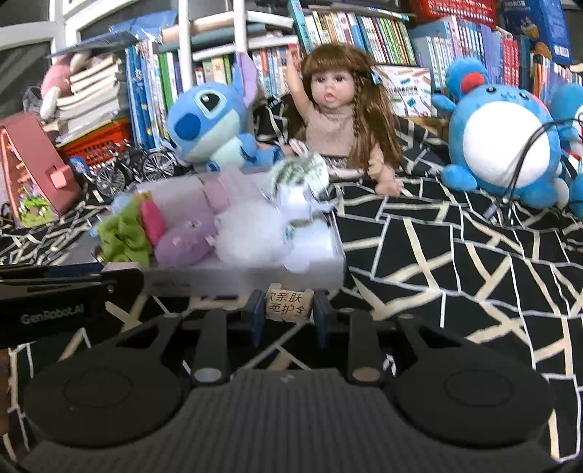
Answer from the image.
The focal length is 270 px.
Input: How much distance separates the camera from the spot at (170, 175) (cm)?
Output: 48.9 cm
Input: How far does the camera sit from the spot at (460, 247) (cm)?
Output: 25.1 cm
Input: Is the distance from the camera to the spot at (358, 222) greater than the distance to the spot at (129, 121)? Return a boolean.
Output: false
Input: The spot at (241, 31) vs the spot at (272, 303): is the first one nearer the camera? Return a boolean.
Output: false
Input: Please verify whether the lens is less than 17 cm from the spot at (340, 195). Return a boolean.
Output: false
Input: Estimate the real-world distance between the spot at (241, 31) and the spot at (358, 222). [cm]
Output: 38.0 cm
